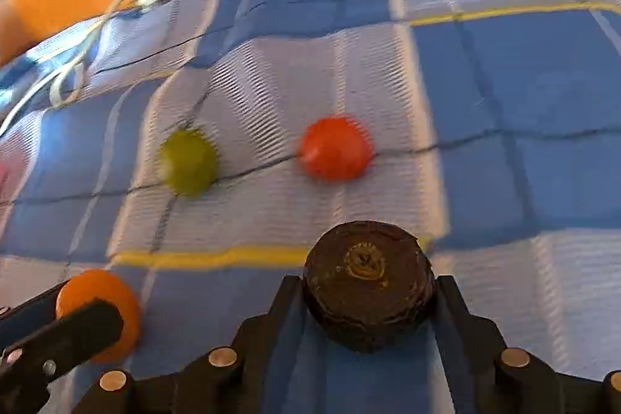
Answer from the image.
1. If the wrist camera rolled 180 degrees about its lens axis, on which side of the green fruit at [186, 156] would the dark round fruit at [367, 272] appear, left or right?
left
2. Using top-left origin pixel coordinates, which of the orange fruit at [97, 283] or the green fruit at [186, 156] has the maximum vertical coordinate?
the orange fruit
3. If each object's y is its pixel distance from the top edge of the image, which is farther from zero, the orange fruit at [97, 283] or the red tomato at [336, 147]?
the orange fruit
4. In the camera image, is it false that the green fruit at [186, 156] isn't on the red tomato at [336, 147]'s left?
yes
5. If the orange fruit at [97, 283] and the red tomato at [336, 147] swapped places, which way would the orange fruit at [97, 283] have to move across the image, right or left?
right
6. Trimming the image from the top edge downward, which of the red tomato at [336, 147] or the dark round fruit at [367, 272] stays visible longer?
the dark round fruit
